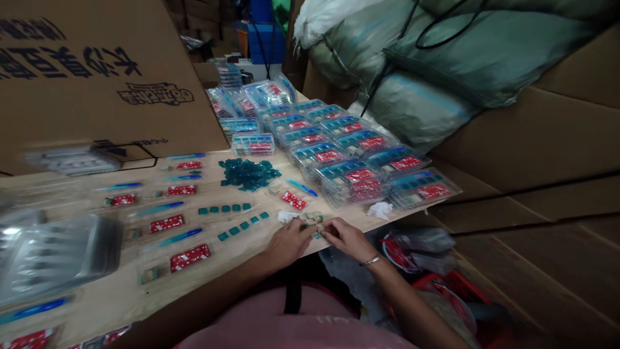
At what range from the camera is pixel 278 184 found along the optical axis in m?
0.46

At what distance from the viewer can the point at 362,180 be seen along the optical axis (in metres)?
0.42

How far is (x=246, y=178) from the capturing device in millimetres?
449

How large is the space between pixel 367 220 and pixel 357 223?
33 millimetres

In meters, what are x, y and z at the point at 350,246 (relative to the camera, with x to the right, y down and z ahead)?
(0.078, 0.192, 0.330)

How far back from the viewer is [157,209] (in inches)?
13.71

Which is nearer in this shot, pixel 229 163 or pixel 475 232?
pixel 229 163

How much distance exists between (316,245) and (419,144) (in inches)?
28.11

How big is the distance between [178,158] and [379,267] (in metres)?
0.66

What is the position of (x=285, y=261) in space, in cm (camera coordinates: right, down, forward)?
(-4.9, 22.4, 29.4)

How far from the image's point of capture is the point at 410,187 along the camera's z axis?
0.45 m

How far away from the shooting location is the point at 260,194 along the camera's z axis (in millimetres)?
444

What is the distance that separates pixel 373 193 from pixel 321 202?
0.471ft

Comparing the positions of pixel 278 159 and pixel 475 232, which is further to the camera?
pixel 475 232

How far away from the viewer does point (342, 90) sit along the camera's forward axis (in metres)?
1.07

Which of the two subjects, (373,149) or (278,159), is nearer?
(373,149)

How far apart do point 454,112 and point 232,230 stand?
34.68 inches

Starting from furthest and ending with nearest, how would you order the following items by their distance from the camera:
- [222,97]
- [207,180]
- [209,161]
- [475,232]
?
[475,232] > [222,97] > [209,161] > [207,180]

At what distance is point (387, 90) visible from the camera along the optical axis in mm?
734

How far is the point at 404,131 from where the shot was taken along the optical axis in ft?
2.48

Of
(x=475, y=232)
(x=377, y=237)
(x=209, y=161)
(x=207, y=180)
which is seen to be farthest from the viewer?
(x=377, y=237)

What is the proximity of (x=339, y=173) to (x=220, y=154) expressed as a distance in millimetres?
429

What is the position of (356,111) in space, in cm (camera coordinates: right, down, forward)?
(24.5, -46.6, 92.2)
